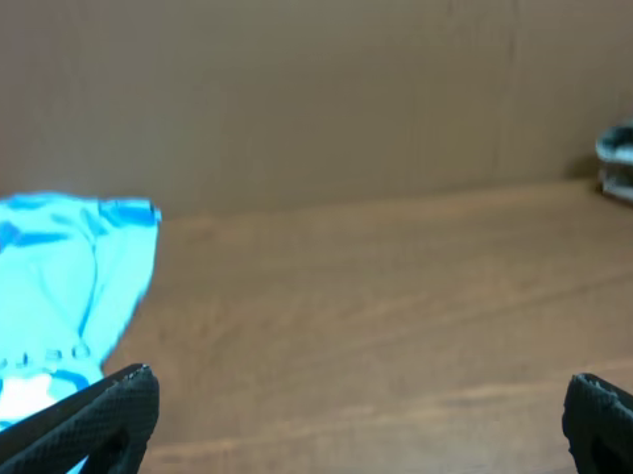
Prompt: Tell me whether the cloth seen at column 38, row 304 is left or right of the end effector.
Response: Left.

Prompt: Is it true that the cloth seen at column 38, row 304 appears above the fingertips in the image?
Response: Yes.

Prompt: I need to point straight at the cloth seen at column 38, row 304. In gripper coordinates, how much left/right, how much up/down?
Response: 285 millimeters to the left / 144 millimeters down.

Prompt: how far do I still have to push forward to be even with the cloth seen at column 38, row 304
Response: 236 millimeters.

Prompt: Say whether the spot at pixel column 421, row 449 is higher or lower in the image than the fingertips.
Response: Lower.

